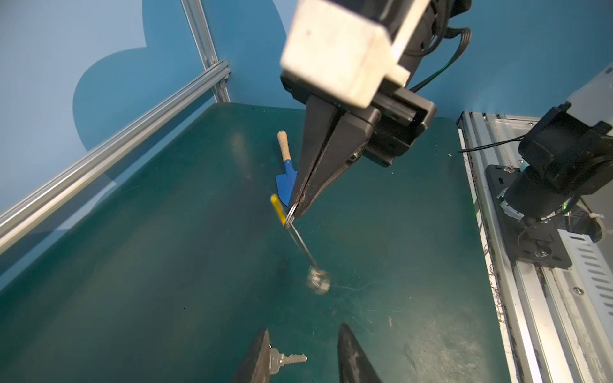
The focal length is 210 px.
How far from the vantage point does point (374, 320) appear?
0.28m

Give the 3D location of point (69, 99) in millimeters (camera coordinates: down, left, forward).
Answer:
(-191, 419, 389)

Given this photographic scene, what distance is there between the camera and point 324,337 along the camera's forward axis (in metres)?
0.27

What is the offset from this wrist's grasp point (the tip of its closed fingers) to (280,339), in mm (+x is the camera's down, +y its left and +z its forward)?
(99, 25, 176)

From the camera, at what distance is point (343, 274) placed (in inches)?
12.42

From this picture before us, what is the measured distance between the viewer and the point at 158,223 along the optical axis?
1.315ft

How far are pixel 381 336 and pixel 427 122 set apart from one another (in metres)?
0.24

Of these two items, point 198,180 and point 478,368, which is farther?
point 198,180

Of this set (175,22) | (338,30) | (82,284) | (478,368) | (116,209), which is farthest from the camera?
(175,22)

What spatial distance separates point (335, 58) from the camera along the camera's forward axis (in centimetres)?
6.6

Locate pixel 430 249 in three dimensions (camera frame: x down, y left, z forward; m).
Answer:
(0.056, -0.199, 0.330)

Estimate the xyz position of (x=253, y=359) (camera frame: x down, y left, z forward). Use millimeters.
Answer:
(47, 16, 74)

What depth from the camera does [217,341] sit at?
274 millimetres

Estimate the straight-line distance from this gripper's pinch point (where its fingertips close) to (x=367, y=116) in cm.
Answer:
12.0

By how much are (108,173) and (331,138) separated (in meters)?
0.53

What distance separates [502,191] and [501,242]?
0.314ft

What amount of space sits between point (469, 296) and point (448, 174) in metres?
0.23

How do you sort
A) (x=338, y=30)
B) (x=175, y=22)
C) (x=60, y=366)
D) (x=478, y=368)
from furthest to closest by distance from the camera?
(x=175, y=22) → (x=60, y=366) → (x=478, y=368) → (x=338, y=30)

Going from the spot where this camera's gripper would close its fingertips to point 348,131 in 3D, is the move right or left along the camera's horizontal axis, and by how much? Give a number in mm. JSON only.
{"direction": "right", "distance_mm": 31}

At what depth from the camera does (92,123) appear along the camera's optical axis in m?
0.43

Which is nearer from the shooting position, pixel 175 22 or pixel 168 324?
pixel 168 324

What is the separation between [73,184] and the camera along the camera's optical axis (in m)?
0.39

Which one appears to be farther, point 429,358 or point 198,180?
point 198,180

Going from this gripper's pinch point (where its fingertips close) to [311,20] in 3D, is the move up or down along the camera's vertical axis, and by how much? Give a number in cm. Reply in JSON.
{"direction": "up", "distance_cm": 10.5}

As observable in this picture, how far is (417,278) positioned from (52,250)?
61.6 centimetres

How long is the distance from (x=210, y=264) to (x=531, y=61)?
0.74 metres

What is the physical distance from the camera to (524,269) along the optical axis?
0.996ft
